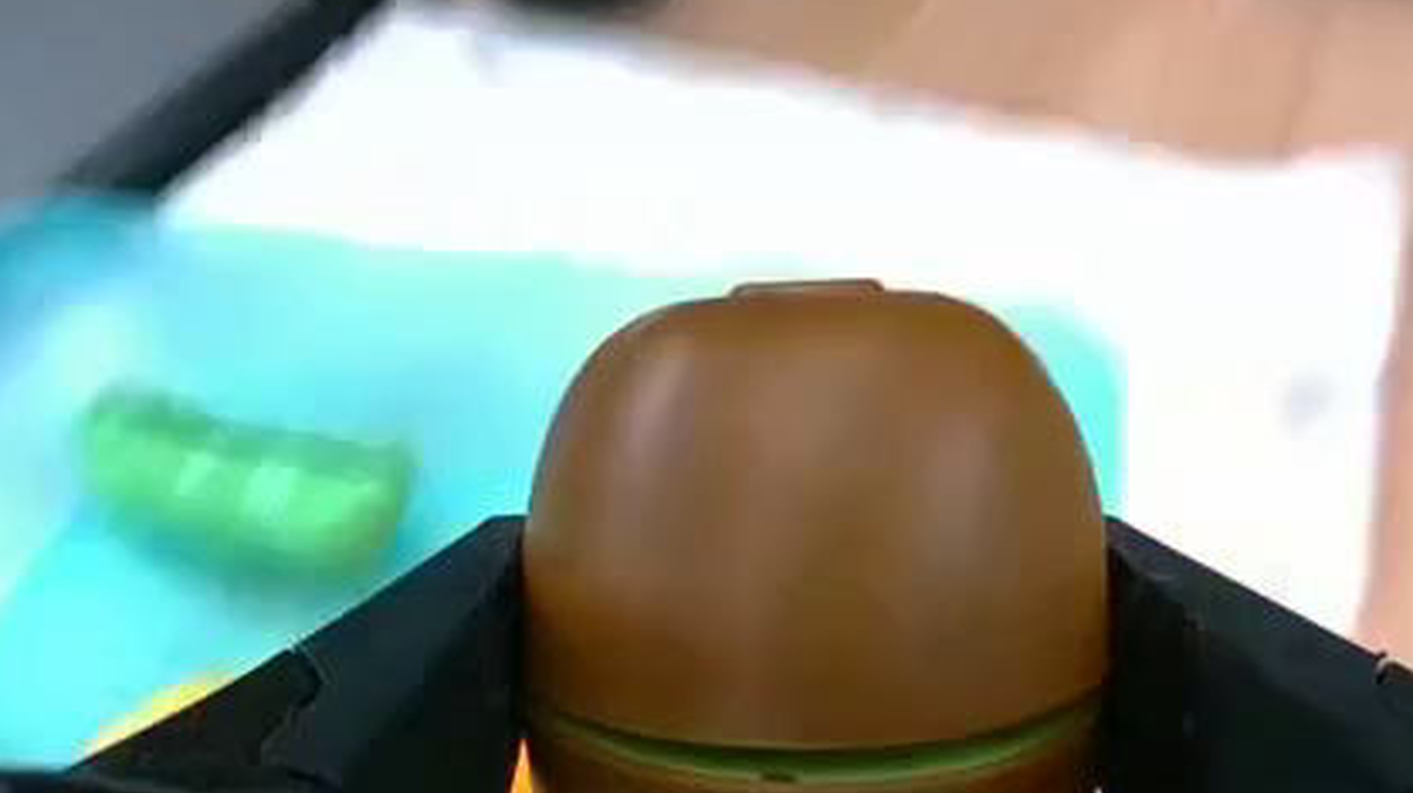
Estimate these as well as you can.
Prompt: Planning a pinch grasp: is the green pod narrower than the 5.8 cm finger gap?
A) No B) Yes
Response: B

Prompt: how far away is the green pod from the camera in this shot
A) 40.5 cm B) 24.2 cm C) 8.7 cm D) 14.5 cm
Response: B

